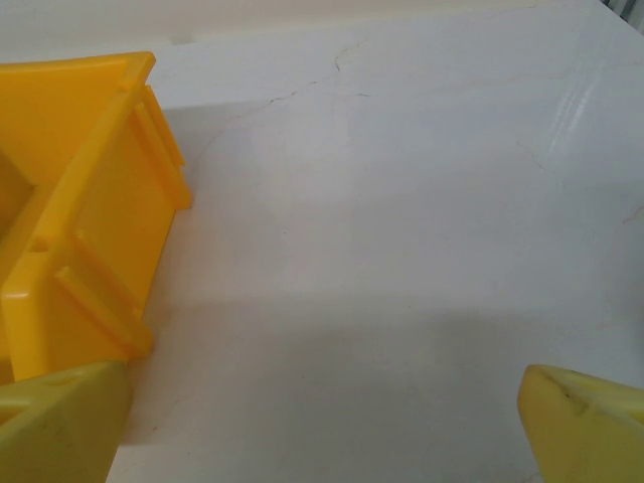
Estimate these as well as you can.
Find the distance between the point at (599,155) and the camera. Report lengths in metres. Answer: 0.230
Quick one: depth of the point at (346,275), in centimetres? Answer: 19.2
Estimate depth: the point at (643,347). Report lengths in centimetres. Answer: 15.7
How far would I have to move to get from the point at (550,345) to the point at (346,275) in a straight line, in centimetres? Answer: 9.2
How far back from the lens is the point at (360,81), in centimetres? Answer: 30.7
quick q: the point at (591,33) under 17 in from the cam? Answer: yes
